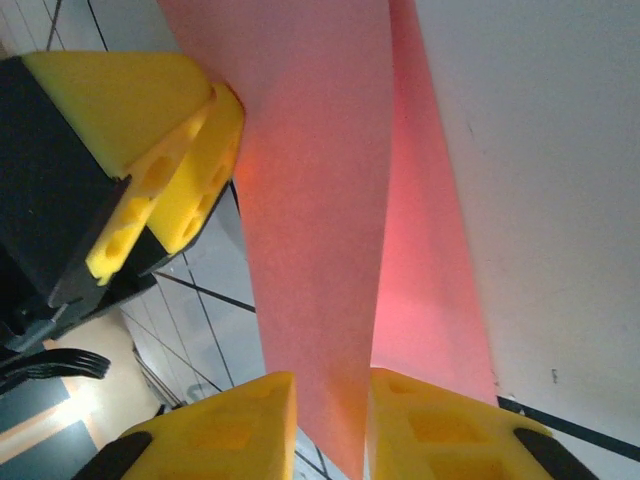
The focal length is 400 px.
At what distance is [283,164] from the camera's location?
13.2 centimetres

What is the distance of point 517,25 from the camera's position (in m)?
0.068

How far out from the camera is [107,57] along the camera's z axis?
3.77 inches

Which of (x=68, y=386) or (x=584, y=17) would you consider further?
(x=68, y=386)

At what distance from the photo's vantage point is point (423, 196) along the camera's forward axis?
0.317 feet

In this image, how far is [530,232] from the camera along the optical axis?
0.262 feet

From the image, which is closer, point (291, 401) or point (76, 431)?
point (291, 401)

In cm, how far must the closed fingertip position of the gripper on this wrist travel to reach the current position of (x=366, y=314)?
3.3

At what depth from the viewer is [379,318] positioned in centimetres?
12.8

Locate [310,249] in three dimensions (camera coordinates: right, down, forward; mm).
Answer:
(-3, 2, 132)

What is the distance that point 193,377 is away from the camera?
384mm

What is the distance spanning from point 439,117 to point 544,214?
29 mm

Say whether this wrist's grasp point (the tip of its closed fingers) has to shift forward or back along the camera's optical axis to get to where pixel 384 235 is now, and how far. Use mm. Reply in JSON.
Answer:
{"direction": "forward", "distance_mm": 18}

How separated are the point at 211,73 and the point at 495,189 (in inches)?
4.49

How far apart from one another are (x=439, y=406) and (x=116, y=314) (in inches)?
28.15

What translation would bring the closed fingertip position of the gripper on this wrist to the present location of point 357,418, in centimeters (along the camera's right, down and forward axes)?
(1.1, 2.5, 4.1)

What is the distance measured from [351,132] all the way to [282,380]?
0.212 feet

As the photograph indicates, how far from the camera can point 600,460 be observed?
0.284ft

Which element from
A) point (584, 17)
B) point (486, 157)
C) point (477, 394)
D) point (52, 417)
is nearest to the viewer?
point (584, 17)

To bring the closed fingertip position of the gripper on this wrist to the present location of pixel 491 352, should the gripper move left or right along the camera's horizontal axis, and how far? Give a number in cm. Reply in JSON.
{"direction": "right", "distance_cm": 4.1}

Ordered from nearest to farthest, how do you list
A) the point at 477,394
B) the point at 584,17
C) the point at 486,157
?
1. the point at 584,17
2. the point at 486,157
3. the point at 477,394

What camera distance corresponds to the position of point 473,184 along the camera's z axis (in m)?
0.085

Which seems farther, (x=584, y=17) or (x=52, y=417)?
(x=52, y=417)

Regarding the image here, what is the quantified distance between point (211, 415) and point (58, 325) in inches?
2.48

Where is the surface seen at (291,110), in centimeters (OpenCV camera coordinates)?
(-0.9, -4.1, 12.1)

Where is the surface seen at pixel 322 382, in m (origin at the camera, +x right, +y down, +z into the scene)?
(0.001, 0.051, 0.146)

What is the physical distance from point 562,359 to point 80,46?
317 millimetres
